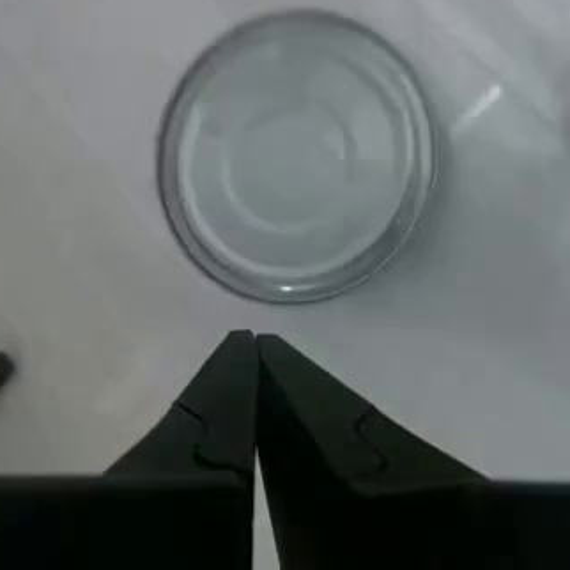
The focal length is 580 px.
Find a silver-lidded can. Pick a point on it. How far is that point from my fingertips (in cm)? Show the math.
Where the fingertips would meet: at (259, 353), depth ≈ 10.9 cm
Silver-lidded can: at (294, 156), depth ≈ 16.9 cm
Ahead = object depth - fingertip depth = 16.9 - 10.9 = 6.0 cm
Right of the fingertips ≈ 1.6 cm
Down from the fingertips ≈ -4.8 cm
Distance = √(ahead² + right² + down²) = √(6.0² + 1.6² + (-4.8)²) = 7.8 cm
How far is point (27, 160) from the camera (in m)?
0.26
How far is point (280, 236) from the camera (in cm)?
17.1
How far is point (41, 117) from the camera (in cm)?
25.2
